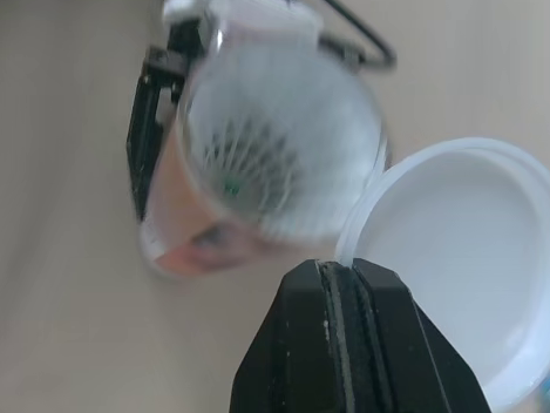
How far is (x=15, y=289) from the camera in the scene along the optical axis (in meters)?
0.231

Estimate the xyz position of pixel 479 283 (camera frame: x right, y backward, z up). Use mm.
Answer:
(59, -128, -22)

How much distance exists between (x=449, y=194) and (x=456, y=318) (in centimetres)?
3.7

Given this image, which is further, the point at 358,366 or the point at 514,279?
the point at 514,279

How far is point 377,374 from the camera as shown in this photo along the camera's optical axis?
0.198 feet

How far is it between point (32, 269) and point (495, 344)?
0.705ft

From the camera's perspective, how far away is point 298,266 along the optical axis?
85 millimetres

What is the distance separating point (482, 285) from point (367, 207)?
0.164 ft

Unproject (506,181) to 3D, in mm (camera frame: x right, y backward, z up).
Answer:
(62, -120, 7)

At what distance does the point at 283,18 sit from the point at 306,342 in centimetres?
17.6

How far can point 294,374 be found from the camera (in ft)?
0.196

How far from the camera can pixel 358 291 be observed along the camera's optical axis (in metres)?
0.075

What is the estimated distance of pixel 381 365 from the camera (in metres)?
0.062

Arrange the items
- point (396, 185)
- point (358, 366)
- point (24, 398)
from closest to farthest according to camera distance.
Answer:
point (358, 366) → point (396, 185) → point (24, 398)

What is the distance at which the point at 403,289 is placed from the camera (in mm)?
76

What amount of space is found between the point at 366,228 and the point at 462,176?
1.23 inches

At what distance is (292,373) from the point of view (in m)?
0.060

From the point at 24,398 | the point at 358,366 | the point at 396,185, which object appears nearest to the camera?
the point at 358,366

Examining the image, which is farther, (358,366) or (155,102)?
(155,102)

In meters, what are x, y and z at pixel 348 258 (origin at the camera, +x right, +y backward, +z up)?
(0.016, -0.099, -0.011)

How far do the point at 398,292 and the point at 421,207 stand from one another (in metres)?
0.050

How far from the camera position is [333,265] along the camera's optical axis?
84 millimetres

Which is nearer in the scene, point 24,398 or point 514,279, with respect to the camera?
point 514,279
